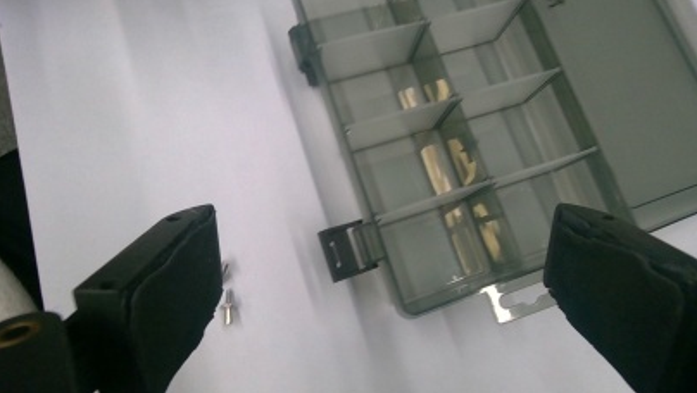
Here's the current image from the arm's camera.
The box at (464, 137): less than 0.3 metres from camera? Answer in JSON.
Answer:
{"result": true}
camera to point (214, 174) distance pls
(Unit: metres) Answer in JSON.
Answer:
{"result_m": 0.221}
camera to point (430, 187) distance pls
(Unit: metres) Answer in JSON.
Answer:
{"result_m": 0.229}
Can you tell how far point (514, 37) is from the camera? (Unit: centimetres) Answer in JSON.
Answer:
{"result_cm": 25.2}
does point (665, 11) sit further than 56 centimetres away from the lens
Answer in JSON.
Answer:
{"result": false}
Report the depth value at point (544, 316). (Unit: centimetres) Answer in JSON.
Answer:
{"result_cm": 22.0}
